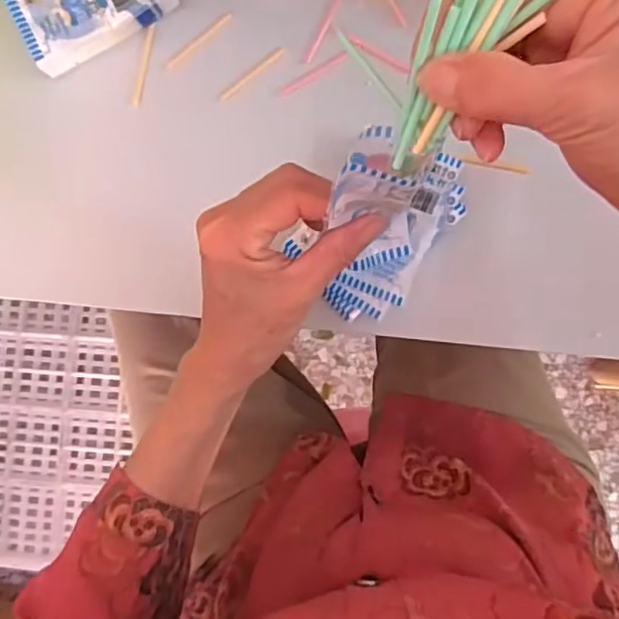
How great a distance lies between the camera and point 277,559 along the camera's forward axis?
0.409 meters

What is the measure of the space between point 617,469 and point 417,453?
2.478 feet

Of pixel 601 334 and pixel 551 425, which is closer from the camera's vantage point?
pixel 601 334

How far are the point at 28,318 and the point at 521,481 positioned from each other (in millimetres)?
609

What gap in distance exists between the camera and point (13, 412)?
0.759 meters

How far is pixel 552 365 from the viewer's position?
1.066 metres

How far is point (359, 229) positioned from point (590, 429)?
3.021 feet

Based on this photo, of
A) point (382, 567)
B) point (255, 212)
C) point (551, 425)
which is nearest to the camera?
point (255, 212)

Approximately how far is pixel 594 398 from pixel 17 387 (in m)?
0.913

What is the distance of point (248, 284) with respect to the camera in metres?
0.295

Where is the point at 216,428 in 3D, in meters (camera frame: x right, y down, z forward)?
(-0.052, 0.065, 0.332)

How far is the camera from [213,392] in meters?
0.321

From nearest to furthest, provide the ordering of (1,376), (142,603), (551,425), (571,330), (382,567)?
(142,603) → (382,567) → (571,330) → (551,425) → (1,376)

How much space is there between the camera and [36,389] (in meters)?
0.760

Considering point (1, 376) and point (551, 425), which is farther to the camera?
point (1, 376)

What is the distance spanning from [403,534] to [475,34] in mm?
288

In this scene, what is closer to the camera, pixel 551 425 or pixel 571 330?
pixel 571 330

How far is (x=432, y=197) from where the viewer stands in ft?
1.305

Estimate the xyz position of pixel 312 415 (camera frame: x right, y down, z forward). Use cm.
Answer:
(0.2, 10.3, 59.5)

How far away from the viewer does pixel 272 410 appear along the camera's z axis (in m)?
0.585

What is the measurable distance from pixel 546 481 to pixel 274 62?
370mm

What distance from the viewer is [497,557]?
38.4 cm

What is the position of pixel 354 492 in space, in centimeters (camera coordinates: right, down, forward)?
(3.0, 12.7, 42.7)
